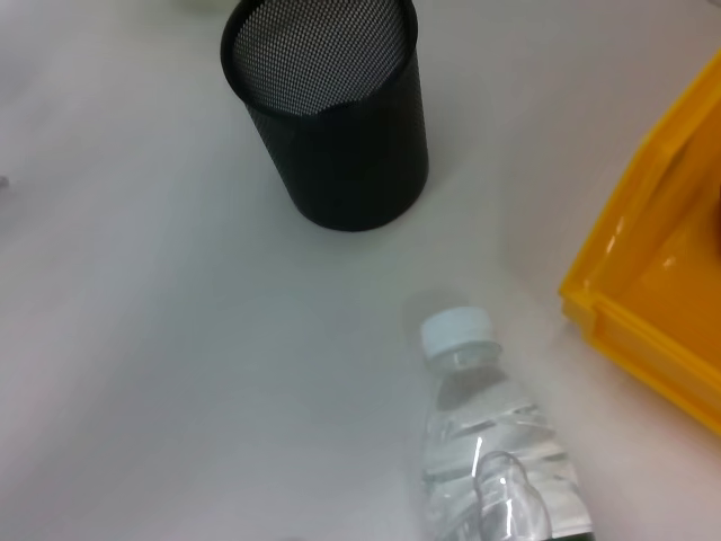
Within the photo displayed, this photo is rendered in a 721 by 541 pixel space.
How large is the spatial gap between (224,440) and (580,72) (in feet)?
0.89

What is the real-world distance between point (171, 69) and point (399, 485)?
0.28 metres

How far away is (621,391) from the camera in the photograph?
307 millimetres

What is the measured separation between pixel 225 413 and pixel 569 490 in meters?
0.16

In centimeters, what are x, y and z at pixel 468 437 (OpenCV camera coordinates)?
(4.3, 7.1, 29.3)

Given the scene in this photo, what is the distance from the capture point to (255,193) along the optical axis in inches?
14.87

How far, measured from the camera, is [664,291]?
0.32 m

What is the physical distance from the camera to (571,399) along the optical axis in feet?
1.01

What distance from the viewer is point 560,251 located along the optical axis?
33.8 centimetres

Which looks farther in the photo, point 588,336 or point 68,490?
point 68,490

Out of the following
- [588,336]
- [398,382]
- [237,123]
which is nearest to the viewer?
[588,336]

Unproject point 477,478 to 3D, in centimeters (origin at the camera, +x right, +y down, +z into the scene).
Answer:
(4.4, 8.4, 28.0)

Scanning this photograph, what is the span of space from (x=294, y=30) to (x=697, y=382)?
0.23m

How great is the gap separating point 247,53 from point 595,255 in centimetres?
16.9

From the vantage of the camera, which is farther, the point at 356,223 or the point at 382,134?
the point at 356,223

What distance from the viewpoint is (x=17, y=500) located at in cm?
32.6

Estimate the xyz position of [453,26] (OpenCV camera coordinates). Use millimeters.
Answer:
(50, -146, 406)

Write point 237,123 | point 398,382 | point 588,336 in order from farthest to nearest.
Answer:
1. point 237,123
2. point 398,382
3. point 588,336

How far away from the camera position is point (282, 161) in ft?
1.03

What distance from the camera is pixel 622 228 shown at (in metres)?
0.25

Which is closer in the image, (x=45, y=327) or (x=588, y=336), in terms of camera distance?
(x=588, y=336)

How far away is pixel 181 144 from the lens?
39.9 cm

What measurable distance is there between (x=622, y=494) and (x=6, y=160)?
0.38 m
